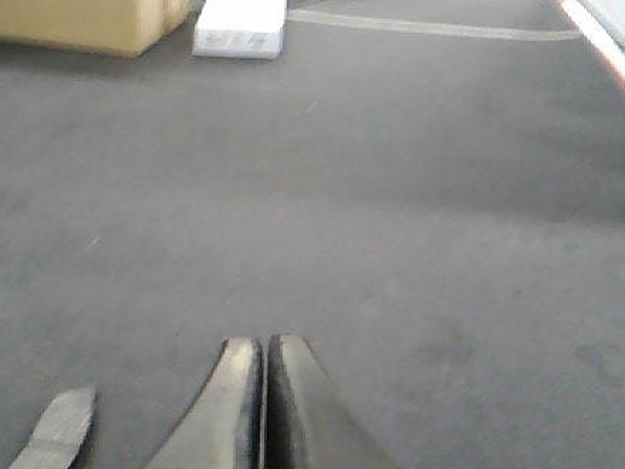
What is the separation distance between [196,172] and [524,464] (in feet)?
1.493

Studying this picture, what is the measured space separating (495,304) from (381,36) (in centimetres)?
81.5

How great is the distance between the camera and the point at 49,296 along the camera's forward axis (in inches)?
22.06

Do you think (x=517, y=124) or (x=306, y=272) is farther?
(x=517, y=124)

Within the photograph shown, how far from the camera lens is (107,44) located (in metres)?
1.095

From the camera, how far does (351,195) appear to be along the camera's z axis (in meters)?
0.750

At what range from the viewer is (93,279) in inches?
22.98

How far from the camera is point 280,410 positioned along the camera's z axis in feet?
0.328

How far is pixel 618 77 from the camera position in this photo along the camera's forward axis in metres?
1.156

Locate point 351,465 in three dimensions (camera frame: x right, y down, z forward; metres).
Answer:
(0.004, 0.026, 0.080)

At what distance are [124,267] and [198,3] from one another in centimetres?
92.3

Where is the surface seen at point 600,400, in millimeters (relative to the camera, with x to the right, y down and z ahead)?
(199, 115, 513)

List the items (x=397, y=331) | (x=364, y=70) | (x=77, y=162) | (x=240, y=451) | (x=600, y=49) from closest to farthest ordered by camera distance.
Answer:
(x=240, y=451), (x=397, y=331), (x=77, y=162), (x=364, y=70), (x=600, y=49)

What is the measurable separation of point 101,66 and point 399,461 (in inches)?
31.99

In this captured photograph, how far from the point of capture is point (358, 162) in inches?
32.30

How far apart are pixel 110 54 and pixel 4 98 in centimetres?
22.9

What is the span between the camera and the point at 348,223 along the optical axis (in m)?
0.696

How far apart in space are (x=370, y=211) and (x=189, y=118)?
12.10 inches

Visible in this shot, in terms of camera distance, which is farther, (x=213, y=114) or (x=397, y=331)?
(x=213, y=114)

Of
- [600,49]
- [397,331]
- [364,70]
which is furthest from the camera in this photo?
[600,49]

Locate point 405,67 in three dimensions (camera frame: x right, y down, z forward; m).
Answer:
(0.149, -0.269, 1.140)

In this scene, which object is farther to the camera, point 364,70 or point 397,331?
point 364,70

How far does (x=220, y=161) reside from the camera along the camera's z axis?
79.6 centimetres
